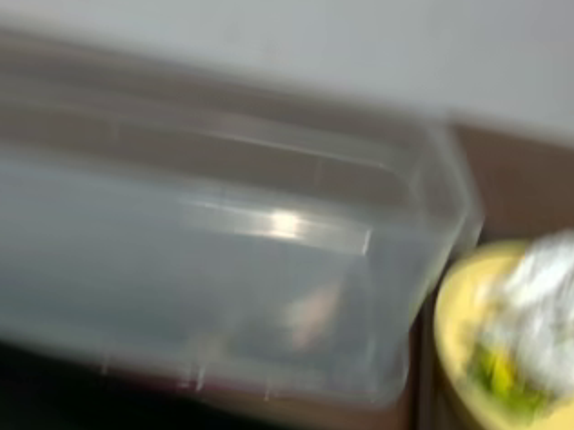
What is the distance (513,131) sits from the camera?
58.8cm

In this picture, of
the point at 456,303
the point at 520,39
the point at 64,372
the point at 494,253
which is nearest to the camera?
the point at 64,372

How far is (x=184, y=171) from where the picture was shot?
402 mm

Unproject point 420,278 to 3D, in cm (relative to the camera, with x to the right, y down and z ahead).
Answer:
(5.8, 2.8, 25.4)

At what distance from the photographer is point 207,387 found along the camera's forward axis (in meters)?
0.274

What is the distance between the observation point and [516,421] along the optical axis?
28.4 centimetres

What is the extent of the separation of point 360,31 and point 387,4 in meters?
0.034

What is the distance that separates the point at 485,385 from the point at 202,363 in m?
0.144

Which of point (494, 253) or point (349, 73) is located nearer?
point (494, 253)

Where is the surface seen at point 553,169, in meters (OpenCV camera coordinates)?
(0.243, -0.041, 0.537)

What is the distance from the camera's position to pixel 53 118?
1.188 feet

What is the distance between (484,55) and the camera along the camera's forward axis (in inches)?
22.09

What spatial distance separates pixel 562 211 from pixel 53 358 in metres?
0.405

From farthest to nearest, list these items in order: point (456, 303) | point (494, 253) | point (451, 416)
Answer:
point (494, 253) → point (456, 303) → point (451, 416)

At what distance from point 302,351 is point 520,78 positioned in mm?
406

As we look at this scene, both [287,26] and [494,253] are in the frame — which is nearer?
[494,253]

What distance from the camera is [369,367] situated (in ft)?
0.971

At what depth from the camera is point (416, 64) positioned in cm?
57.1

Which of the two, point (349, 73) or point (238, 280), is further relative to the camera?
point (349, 73)

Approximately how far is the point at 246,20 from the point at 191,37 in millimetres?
56

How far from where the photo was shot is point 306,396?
11.03 inches

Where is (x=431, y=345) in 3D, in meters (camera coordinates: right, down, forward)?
(0.079, 0.072, 0.319)

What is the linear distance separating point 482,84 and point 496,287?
0.295 meters
